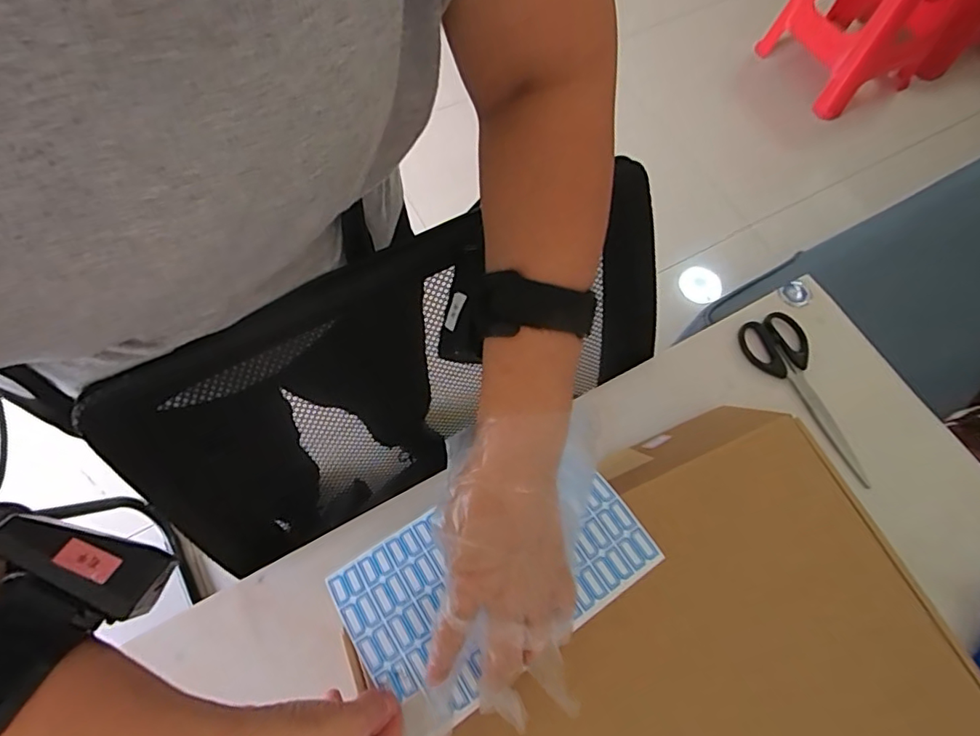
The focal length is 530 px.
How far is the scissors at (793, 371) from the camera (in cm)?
49.2
